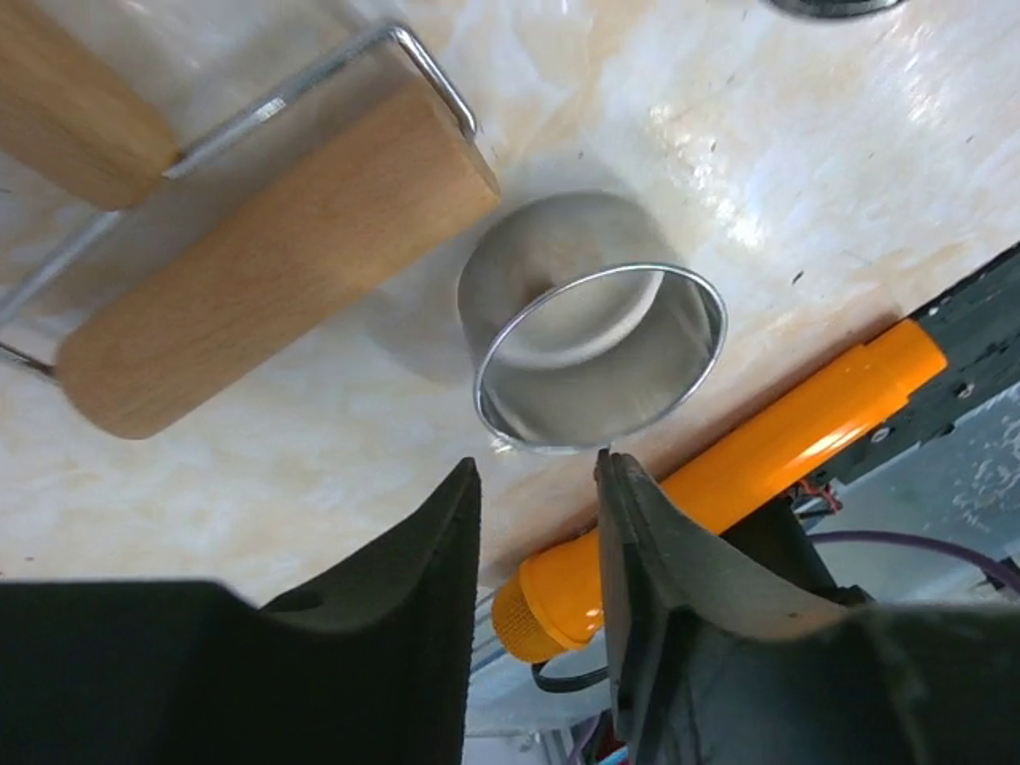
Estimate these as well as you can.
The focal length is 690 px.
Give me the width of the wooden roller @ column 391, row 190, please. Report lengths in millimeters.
28mm
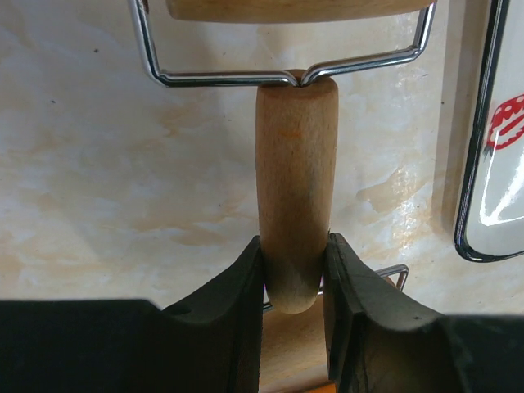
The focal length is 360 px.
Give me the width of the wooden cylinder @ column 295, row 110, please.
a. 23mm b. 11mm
a
